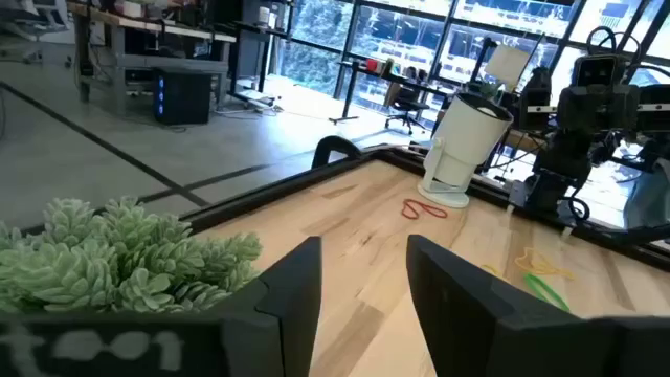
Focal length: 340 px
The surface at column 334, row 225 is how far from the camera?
47.9 centimeters

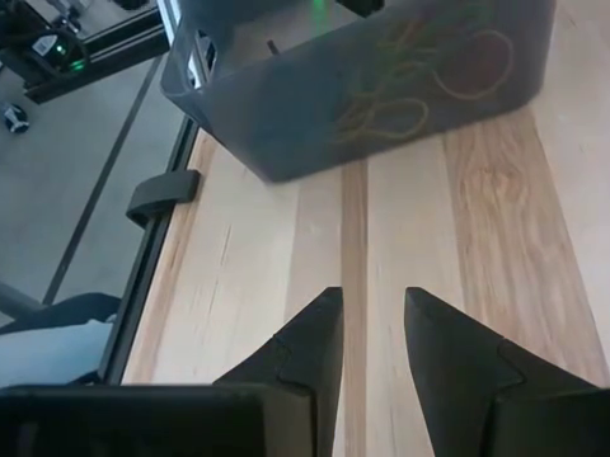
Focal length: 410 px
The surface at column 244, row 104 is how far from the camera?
20.7 centimeters

